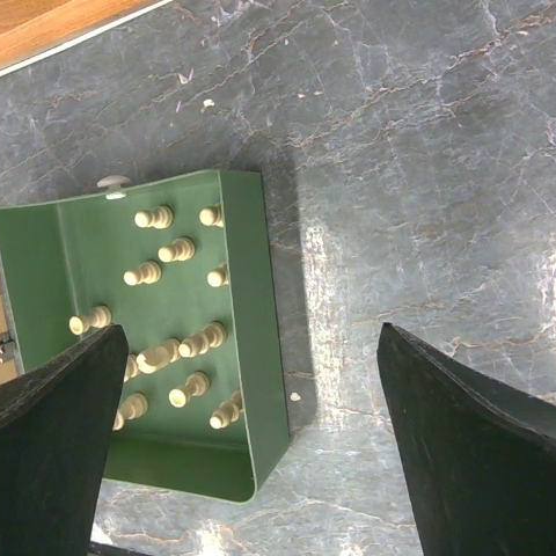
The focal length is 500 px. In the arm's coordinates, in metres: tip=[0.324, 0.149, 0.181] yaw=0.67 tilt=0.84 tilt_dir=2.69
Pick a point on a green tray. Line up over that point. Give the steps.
Green tray: at (73, 242)
Going straight down, the gripper lands at: (375, 269)
Gap right in the picture ~ -0.239 m
Gap up in the picture ~ 0.009 m
Picture right, in the arm's axes = (cos(yaw), sin(yaw)) = (cos(0.67), sin(0.67)) = (0.784, 0.621)
Picture up, in the arm's axes = (-sin(yaw), cos(yaw)) = (-0.621, 0.784)
Move = gap right * picture right + gap up * picture up = -0.239 * (0.784, 0.621) + 0.009 * (-0.621, 0.784) = (-0.193, -0.141) m
Target = tip + move = (0.324, 0.149) + (-0.193, -0.141) = (0.131, 0.008) m
Length of the move = sqrt((-0.193)**2 + (-0.141)**2) = 0.239 m
Lined up already (within 0.02 m)? 0.239 >= 0.02, so no
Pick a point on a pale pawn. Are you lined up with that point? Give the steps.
Pale pawn: at (196, 385)
Going straight down, the gripper lands at: (375, 269)
Gap right in the picture ~ -0.123 m
Gap up in the picture ~ -0.089 m
Picture right, in the arm's axes = (cos(yaw), sin(yaw)) = (cos(0.67), sin(0.67)) = (0.784, 0.621)
Picture up, in the arm's axes = (-sin(yaw), cos(yaw)) = (-0.621, 0.784)
Move = gap right * picture right + gap up * picture up = -0.123 * (0.784, 0.621) + (-0.089) * (-0.621, 0.784) = (-0.041, -0.146) m
Target = tip + move = (0.324, 0.149) + (-0.041, -0.146) = (0.283, 0.003) m
Length of the move = sqrt((-0.041)**2 + (-0.146)**2) = 0.152 m
Lined up (within 0.02 m)? 0.152 >= 0.02, so no
